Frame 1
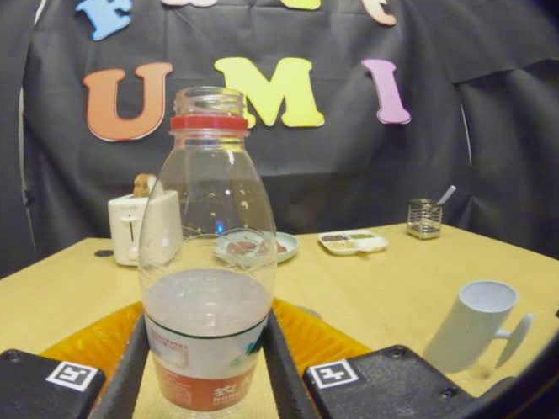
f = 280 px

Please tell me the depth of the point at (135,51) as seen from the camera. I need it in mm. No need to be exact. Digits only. 718
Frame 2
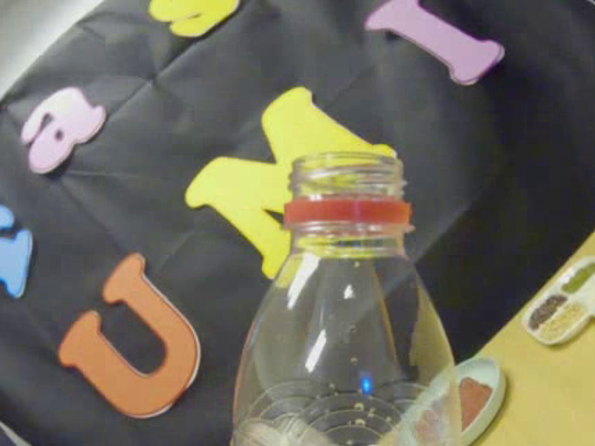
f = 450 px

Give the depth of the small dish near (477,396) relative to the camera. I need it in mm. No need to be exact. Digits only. 560
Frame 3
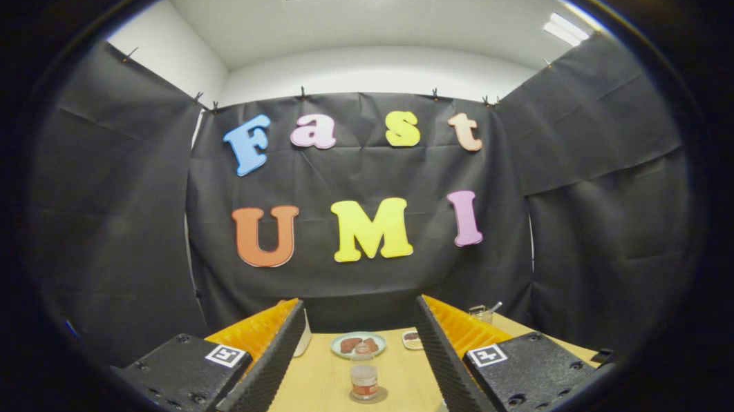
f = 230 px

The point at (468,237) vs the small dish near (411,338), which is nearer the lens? small dish near (411,338)
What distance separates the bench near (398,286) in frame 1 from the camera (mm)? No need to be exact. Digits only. 459
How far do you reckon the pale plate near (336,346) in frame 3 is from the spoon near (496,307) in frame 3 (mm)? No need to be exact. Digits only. 592
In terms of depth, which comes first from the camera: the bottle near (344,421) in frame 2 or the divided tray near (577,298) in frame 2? bottle
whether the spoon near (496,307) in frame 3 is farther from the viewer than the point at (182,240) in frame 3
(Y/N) N.
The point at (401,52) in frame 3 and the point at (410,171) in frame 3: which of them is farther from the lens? point at (401,52) in frame 3
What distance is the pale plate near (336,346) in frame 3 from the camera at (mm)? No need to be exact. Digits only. 663
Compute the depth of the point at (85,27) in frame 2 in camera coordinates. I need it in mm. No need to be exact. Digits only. 1111
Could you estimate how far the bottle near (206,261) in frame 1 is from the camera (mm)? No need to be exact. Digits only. 97
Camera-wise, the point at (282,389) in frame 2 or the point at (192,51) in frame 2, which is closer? point at (282,389) in frame 2
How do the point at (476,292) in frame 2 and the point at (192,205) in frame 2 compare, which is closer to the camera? point at (476,292) in frame 2
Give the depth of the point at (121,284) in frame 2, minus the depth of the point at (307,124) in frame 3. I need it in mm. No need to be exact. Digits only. -254
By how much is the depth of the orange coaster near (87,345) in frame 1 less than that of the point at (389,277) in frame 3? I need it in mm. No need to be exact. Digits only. 846
